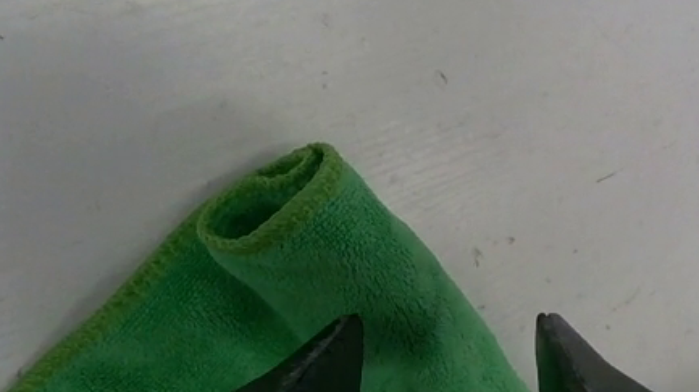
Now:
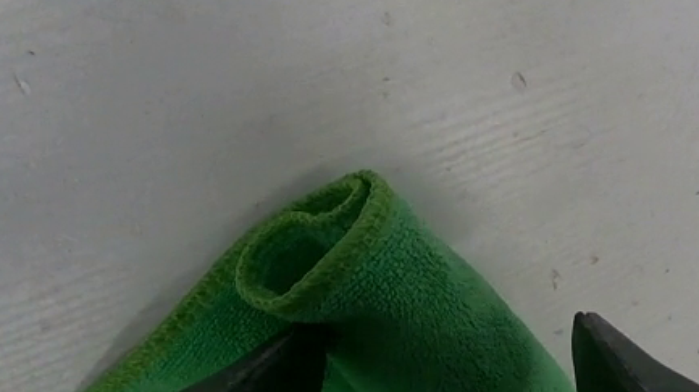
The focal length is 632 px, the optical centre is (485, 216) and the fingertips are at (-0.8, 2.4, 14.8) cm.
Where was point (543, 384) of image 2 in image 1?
[473, 332]
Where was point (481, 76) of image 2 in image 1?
[408, 73]
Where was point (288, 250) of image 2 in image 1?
[243, 214]
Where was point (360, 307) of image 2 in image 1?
[321, 245]
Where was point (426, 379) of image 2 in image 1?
[377, 317]
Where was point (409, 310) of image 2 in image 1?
[363, 250]
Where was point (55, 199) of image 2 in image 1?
[17, 175]
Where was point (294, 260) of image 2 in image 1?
[248, 223]
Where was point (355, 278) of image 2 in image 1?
[318, 219]
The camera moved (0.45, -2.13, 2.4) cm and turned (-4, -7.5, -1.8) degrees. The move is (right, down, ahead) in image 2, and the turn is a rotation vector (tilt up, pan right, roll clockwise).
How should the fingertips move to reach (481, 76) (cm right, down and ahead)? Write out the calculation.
In image 1: (408, 73)
Lens distortion: small
Corrected for the turn = (408, 73) rotated by (4, 7.5, 1.8) degrees = (496, 26)
Shift in y = 26 - 76 = -50 px
Pixels from centre = 26 - 216 = -190 px
Depth = (focal length * move down - pixels from centre * move ahead) / shift = (632 * (-2.13) - (-190) * 2.4) / (-50) = (-1346.16 - (-456)) / (-50) = -890.16 / (-50) = 17.8 cm
Right of the camera = (x - centre x) * depth / focal length = (481 - 485) * 17.8 / 632 = -0.1 cm
Down from the camera = (y - centre y) * depth / focal length = (76 - 216) * 17.8 / 632 = -3.9 cm
Offset = (right, down, depth) - fingertips = (-0.1, -3.9, 17.8) - (-0.8, 2.4, 14.8) = (0.7, -6.3, 3.0) cm
Would closing now pinch that exact spot? no
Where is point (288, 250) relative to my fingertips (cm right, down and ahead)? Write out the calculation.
In image 1: (243, 214)
Lens distortion: small
Corrected for the turn = (243, 214) rotated by (4, 7.5, 1.8) degrees = (334, 165)
Shift in y = 165 - 250 = -85 px
Pixels from centre = 165 - 216 = -51 px
Depth = (focal length * move down - pixels from centre * move ahead) / shift = (632 * (-2.13) - (-51) * 2.4) / (-85) = (-1346.16 - (-122.4)) / (-85) = -1223.76 / (-85) = 14.4 cm
Right of the camera = (x - centre x) * depth / focal length = (288 - 485) * 14.4 / 632 = -4.5 cm
Down from the camera = (y - centre y) * depth / focal length = (250 - 216) * 14.4 / 632 = 0.8 cm
Offset = (right, down, depth) - fingertips = (-4.5, 0.8, 14.4) - (-0.8, 2.4, 14.8) = (-3.7, -1.6, -0.4) cm
Would closing now pinch that exact spot? maybe
